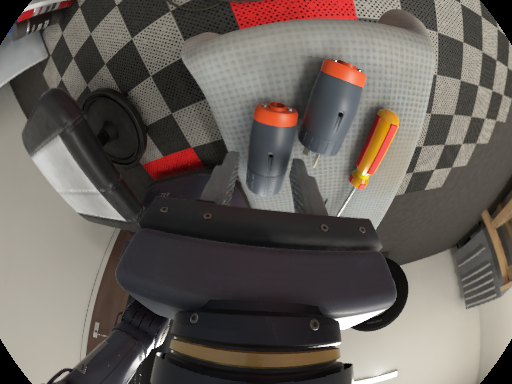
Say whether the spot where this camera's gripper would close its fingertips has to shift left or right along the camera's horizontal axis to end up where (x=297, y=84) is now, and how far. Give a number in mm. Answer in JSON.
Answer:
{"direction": "right", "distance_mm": 28}

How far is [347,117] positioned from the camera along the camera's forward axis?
112mm

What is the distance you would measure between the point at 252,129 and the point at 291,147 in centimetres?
3.7

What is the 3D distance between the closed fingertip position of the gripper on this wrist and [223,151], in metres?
0.486

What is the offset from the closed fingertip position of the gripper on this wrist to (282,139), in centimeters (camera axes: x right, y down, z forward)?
(1.3, -1.7, -2.2)

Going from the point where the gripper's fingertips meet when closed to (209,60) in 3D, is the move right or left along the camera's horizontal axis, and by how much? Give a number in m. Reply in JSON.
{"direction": "left", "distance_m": 0.048}

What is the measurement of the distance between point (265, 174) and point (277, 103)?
65mm

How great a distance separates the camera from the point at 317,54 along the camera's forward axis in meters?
0.109

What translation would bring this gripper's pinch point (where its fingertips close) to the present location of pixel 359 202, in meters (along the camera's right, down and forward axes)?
(0.154, 0.042, 0.084)

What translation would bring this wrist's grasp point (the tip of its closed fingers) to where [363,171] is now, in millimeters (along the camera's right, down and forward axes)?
(110, 3, 9)

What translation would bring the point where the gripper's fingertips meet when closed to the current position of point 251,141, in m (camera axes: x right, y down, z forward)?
(-0.012, -0.018, -0.011)

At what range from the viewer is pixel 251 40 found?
0.107 m

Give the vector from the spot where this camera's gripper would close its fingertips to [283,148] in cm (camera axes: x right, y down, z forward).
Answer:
(1.5, -1.1, -1.7)

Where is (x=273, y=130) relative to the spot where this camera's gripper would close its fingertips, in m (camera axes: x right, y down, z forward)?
(0.006, -0.023, -0.026)

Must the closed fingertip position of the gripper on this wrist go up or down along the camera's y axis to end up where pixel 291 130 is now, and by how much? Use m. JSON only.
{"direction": "up", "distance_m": 0.025}

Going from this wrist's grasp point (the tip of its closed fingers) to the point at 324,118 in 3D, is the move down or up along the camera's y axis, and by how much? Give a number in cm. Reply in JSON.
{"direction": "up", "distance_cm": 2.9}

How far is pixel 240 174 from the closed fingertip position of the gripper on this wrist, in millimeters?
74

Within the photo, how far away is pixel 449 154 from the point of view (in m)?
0.454

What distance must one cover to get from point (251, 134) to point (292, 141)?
0.118ft

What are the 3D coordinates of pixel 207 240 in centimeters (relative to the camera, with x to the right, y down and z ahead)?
(-1.8, 1.8, 6.4)
